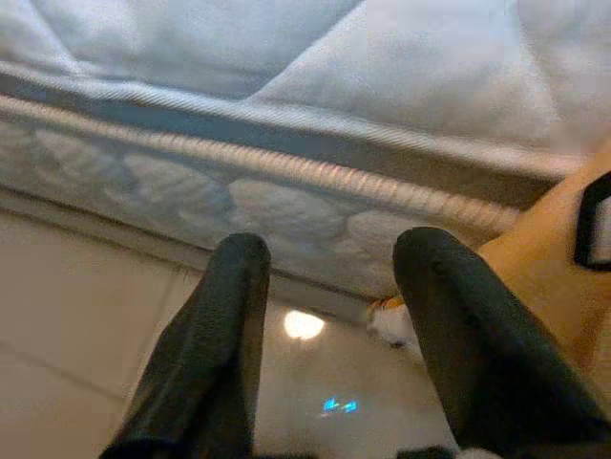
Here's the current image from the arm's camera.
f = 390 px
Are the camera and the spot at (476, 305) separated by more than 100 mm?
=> No.
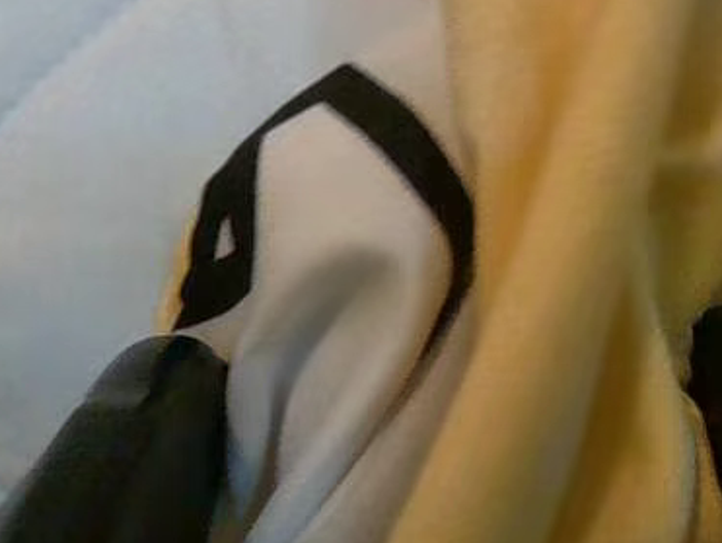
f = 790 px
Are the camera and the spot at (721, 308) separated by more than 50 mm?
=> Yes.
